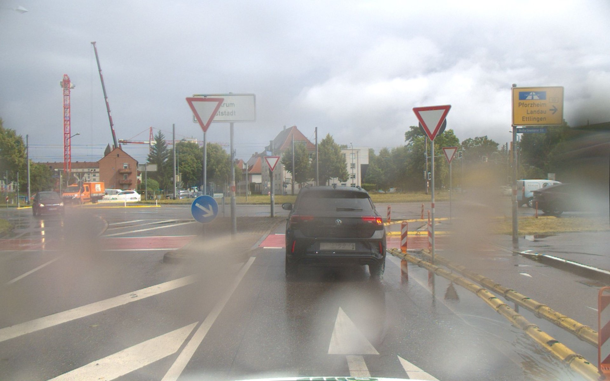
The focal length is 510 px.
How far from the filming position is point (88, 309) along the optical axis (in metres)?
6.73

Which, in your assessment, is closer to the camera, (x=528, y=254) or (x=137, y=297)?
(x=137, y=297)

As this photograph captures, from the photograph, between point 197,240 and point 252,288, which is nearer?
point 252,288

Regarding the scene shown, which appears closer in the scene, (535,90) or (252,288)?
(252,288)

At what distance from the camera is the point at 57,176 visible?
66.2 meters

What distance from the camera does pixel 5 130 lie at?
7947 centimetres

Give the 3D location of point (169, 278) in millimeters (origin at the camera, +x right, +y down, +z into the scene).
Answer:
(-2409, 1490, 8777)

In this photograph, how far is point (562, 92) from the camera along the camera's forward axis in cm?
1519

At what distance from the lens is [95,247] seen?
48.3ft

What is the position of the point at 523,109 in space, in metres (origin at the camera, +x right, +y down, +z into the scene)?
(6.34, -2.22, 15.25)

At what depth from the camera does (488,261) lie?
11.0 m

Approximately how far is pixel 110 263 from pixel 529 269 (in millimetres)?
8757

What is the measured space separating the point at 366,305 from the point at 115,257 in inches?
268

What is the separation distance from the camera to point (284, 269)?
27.6ft

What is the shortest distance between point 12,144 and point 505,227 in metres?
81.2

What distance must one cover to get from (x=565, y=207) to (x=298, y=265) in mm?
23258

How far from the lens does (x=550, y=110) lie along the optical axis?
15.2 meters

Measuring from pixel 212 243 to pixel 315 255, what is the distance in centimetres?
691

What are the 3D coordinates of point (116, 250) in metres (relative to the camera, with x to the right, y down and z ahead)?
(-5.22, 1.63, 13.81)

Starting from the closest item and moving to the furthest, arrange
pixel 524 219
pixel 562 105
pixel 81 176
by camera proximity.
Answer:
pixel 562 105 → pixel 524 219 → pixel 81 176

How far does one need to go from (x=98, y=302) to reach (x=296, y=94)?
950 cm

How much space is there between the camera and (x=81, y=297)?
769 centimetres

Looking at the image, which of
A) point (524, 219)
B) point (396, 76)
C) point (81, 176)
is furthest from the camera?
point (81, 176)
